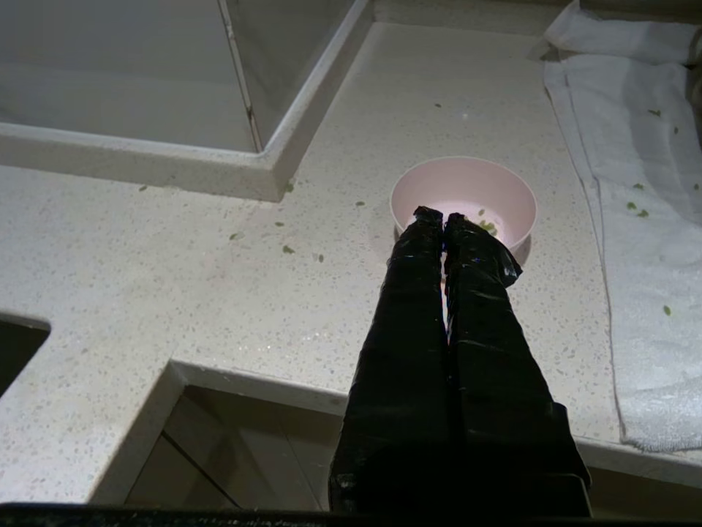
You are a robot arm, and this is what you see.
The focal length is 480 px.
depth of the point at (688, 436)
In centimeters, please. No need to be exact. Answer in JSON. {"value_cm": 28}
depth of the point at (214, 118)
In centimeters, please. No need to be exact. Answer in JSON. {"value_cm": 42}
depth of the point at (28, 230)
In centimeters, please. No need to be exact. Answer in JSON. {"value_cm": 46}
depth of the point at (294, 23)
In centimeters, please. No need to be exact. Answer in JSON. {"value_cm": 48}
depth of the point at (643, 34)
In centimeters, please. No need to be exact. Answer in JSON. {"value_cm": 58}
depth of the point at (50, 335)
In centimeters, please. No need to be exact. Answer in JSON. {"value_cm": 38}
